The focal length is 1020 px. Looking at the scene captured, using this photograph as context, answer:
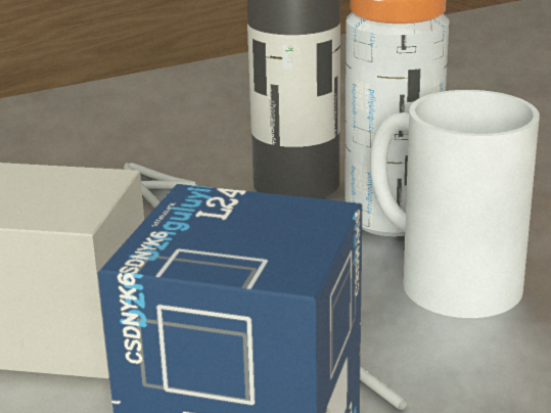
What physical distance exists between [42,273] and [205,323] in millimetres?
177

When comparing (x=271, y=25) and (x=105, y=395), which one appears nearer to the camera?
(x=105, y=395)

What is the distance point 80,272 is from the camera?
0.483m

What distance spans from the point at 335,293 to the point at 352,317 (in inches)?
1.45

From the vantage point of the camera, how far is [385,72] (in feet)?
1.911

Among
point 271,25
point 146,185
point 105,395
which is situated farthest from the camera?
point 146,185

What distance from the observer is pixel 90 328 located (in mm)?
496

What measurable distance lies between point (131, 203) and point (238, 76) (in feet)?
1.333

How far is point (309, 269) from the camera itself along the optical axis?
1.093ft

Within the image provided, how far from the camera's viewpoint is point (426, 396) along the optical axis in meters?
0.489

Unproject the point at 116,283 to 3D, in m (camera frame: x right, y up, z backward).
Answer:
(-0.052, -0.025, -0.336)

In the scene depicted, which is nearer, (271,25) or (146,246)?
(146,246)

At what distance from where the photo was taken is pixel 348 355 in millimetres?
380

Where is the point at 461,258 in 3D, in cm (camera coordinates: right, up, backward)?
(9.8, -2.7, -53.4)

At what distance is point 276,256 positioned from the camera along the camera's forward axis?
1.121ft

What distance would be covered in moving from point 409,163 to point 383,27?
85mm

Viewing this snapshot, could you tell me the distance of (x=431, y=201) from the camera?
1.737 feet
